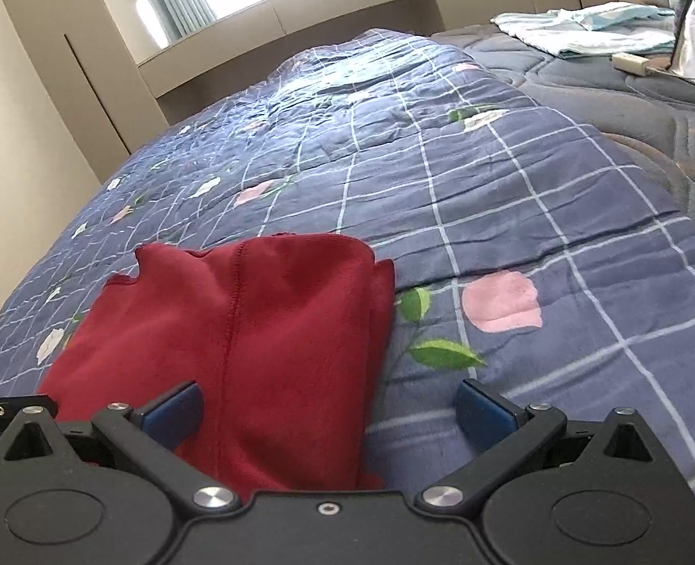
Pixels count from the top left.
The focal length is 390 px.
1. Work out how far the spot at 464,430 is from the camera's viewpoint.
The camera is 5.2 inches from the spot at 464,430.
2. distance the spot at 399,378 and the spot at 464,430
About 1.6 inches.
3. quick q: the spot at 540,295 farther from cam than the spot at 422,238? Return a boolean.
false
